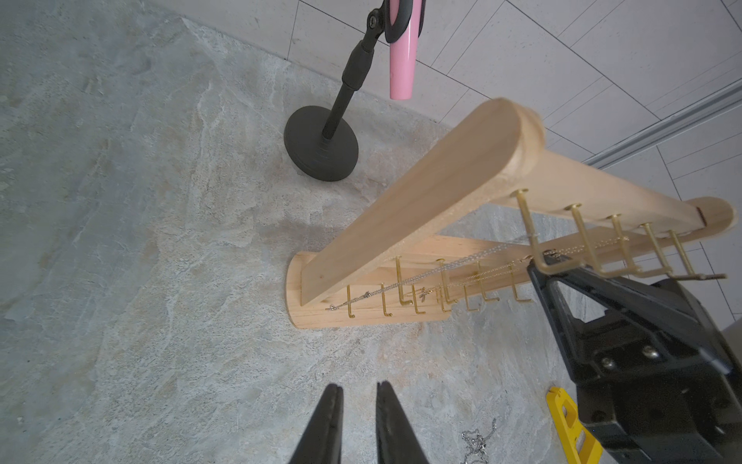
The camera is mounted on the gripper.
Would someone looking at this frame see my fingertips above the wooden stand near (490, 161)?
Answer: No.
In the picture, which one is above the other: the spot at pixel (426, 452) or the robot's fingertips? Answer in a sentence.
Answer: In the picture, the robot's fingertips are above the spot at pixel (426, 452).
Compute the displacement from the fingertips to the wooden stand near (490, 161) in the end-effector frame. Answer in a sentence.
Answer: The three-part move needed to put the fingertips on the wooden stand near (490, 161) is 1.6 in right, 2.9 in up and 0.9 in forward.
